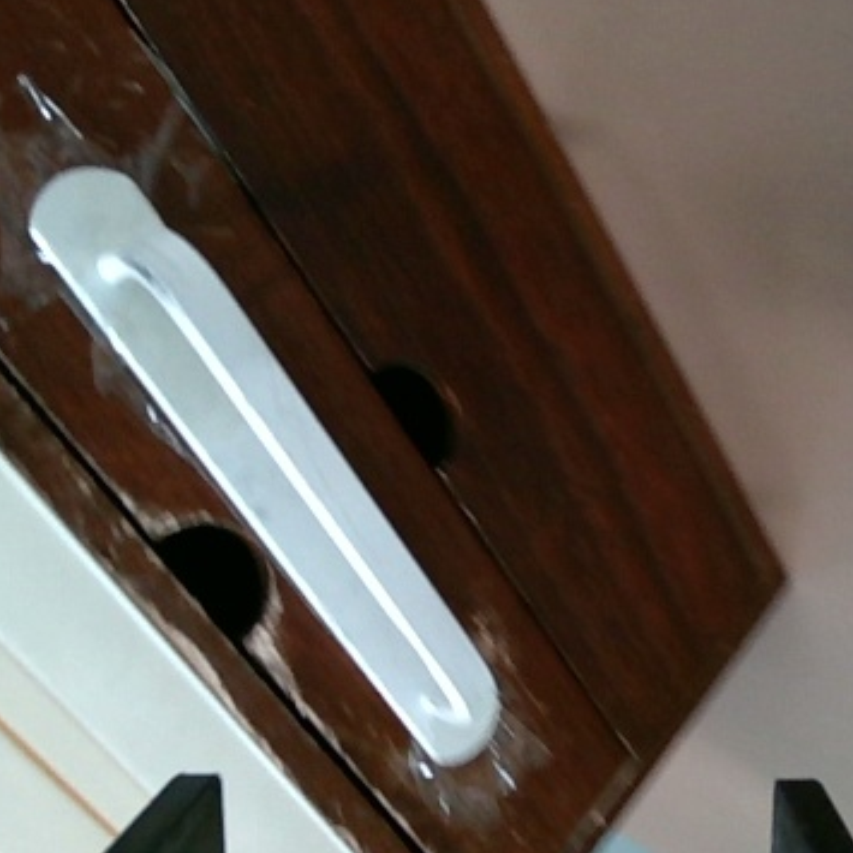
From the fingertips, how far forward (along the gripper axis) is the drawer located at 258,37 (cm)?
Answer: 14.4
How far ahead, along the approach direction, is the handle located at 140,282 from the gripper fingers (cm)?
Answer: 9.6
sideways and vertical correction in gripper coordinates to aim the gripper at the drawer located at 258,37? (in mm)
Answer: left by 79, up by 154
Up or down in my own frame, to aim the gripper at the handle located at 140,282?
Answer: up
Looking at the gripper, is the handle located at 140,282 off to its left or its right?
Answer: left
